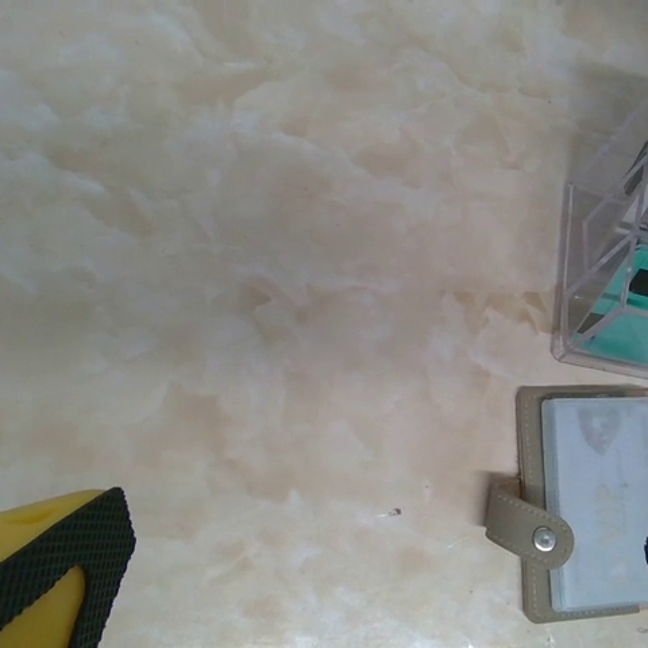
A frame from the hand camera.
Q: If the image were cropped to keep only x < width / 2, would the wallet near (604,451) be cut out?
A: Yes
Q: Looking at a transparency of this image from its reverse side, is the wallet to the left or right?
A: Left
